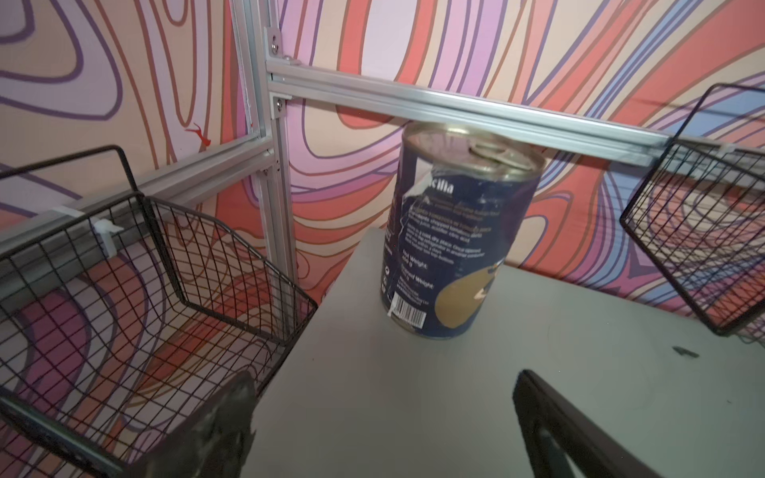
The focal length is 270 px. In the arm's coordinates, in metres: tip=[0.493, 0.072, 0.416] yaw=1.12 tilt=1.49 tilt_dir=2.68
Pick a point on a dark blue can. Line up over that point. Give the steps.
Dark blue can: at (455, 248)
Going straight down, the gripper lands at: (367, 457)
Offset right in the image: about 0.034 m
Offset up in the image: about 0.056 m
Image right, in the arm's axes = (cos(yaw), sin(yaw)) = (cos(1.12), sin(1.12)) = (0.436, 0.900)
Image up, in the arm's axes = (-sin(yaw), cos(yaw)) = (-0.900, 0.436)
Move = offset right * image right + offset up * image up = 0.034 * (0.436, 0.900) + 0.056 * (-0.900, 0.436) = (-0.036, 0.055) m
Target = tip + move = (0.493, 0.072) + (-0.036, 0.055) = (0.457, 0.127) m
Distance to move = sqrt((-0.036)^2 + 0.055^2) = 0.066 m
Already lined up (within 0.02 m)? 0.066 >= 0.02, so no
